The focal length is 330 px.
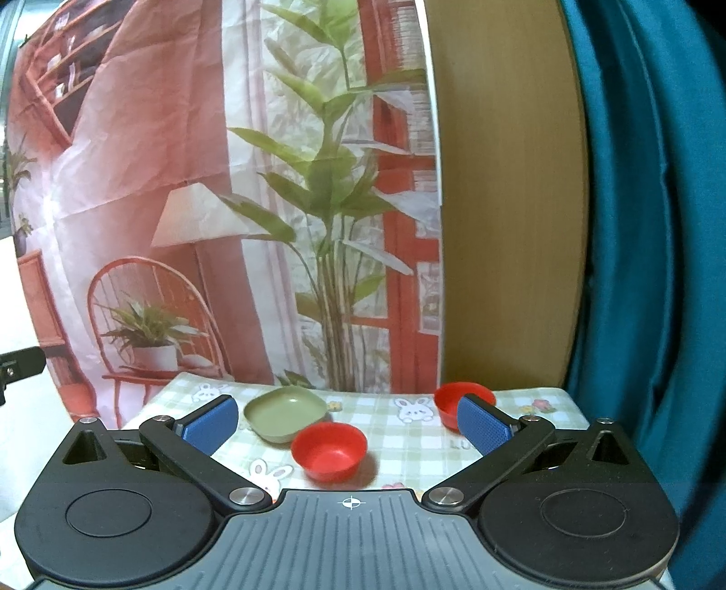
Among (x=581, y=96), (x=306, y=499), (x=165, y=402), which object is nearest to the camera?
(x=306, y=499)

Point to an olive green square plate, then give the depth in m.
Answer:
[286, 412], 0.641 m

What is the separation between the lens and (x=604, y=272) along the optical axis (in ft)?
1.730

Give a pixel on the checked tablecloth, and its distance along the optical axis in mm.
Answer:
[399,436], 577 mm

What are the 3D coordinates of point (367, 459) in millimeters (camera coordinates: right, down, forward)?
(32, 234, 527)

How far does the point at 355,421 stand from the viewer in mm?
629

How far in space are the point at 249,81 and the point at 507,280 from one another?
659mm

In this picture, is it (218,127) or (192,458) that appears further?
(218,127)

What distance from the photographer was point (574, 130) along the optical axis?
1.605 ft

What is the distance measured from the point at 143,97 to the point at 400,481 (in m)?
0.910

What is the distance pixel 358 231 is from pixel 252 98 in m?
0.341

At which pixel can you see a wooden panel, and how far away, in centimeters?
[504, 204], 59.5 centimeters

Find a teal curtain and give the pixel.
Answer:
[658, 272]

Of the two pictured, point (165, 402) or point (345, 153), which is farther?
point (165, 402)

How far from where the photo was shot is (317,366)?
77.5 cm

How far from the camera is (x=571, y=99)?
1.526 feet

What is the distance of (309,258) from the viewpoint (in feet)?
2.186

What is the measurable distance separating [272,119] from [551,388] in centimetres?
81.2

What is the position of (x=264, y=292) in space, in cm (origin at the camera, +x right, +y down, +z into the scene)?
(-17.7, -5.2, 70.8)

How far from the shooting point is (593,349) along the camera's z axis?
0.577 metres

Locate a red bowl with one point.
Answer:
[329, 450]

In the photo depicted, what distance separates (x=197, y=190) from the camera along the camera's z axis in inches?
24.35
